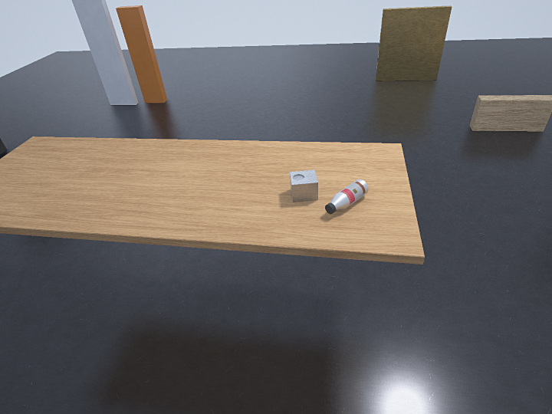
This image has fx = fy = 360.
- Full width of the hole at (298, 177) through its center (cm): 3 cm
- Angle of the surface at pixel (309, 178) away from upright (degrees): 90°
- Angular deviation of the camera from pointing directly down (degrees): 52°
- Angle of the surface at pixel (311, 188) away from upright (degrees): 0°
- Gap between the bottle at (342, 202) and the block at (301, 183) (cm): 5 cm
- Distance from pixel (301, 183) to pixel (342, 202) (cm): 13 cm
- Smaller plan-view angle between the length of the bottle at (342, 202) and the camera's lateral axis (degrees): 42°
